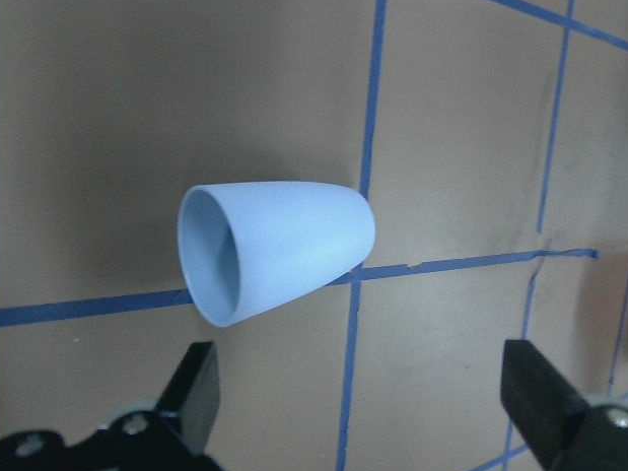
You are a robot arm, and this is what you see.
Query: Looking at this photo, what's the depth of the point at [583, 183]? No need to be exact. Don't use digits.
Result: Fifty-three centimetres.
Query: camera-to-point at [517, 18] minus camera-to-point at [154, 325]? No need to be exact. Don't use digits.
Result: Thirteen centimetres.
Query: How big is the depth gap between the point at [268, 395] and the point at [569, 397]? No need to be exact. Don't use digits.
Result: Twenty-four centimetres.
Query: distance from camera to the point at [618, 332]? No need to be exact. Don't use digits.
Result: Sixty-five centimetres.
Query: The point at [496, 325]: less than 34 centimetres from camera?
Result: No.
